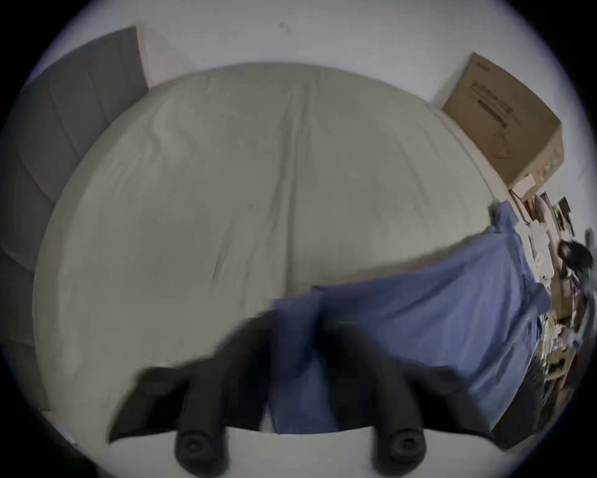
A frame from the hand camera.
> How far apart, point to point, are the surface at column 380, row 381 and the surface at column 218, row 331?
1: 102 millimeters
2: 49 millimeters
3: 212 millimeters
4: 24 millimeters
1
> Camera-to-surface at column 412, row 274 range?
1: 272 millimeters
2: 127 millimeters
2
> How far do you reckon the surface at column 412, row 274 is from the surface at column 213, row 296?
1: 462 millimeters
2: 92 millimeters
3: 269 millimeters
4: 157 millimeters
4
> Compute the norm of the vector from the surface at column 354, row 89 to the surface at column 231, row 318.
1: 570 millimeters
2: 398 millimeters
1
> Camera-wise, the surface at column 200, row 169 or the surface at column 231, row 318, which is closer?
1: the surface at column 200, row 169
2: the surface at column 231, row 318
2
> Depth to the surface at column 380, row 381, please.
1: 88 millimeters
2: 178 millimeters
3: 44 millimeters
3
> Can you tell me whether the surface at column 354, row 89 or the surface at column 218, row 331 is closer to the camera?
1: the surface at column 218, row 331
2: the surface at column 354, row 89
1
